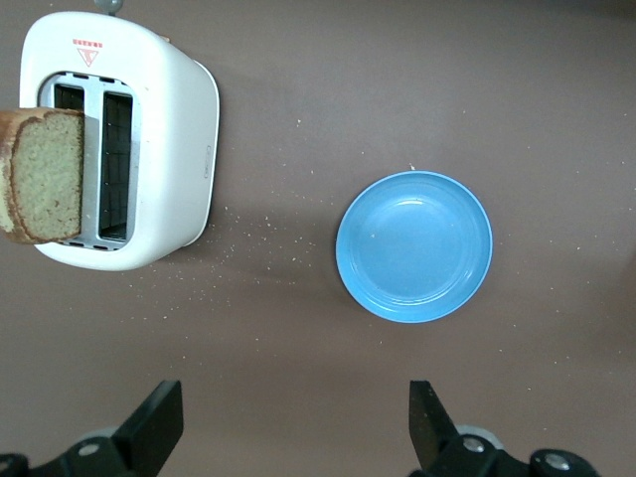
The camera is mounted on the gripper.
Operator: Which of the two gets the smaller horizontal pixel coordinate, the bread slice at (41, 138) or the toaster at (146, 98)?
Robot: the bread slice
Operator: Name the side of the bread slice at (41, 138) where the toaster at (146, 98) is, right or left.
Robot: right
